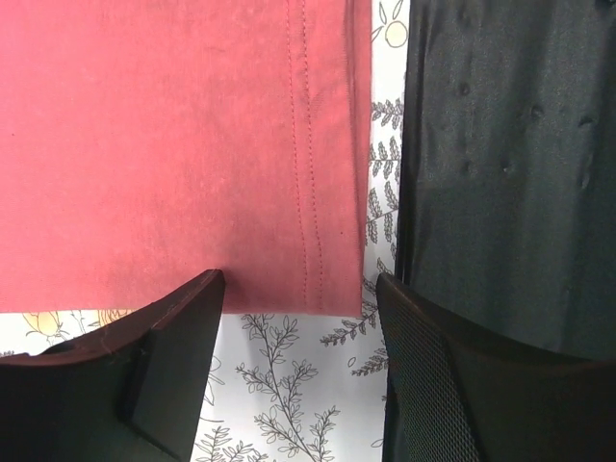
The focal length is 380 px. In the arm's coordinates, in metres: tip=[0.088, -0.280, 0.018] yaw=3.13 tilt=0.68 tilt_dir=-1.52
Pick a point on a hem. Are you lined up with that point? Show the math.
Hem: at (332, 231)
Where the gripper would land if lowered vertically: (297, 280)
Offset right in the image ≈ 0.013 m
Offset up in the image ≈ 0.020 m
Image right, in the arm's axes = (cos(yaw), sin(yaw)) = (cos(3.13), sin(3.13)) = (-1.000, 0.012)
Image up, in the arm's axes = (-sin(yaw), cos(yaw)) = (-0.012, -1.000)
Move = offset right × image right + offset up × image up = 0.013 × (-1.000, 0.012) + 0.020 × (-0.012, -1.000) = (-0.013, -0.020) m
Goal = tip + move = (0.088, -0.280) + (-0.013, -0.020) = (0.075, -0.300) m
Distance to move = √((-0.013)² + (-0.020)²) = 0.024 m
Lined up (within 0.02 m)? 0.024 ≥ 0.02, so no
